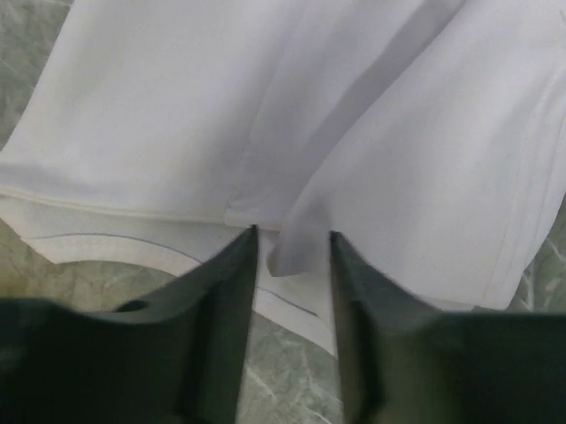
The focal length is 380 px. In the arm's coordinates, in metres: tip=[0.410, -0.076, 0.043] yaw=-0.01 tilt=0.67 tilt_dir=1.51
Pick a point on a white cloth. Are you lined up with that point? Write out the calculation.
White cloth: pixel (410, 106)
Spot straight below the gripper: (293, 231)
Error right in the picture ≈ 0.045 m
Error up in the picture ≈ 0.051 m
Picture right, in the arm's axes = (cos(yaw), sin(yaw)) = (cos(-0.01), sin(-0.01)) = (1.000, -0.010)
Picture up, in the arm's axes = (-sin(yaw), cos(yaw)) = (0.010, 1.000)
Move = error right × picture right + error up × picture up = 0.045 × (1.000, -0.010) + 0.051 × (0.010, 1.000) = (0.046, 0.051) m
Goal = tip + move = (0.410, -0.076) + (0.046, 0.051) = (0.456, -0.025) m
Distance to move = √(0.046² + 0.051²) = 0.069 m
Lined up (within 0.02 m)? 0.069 ≥ 0.02, so no
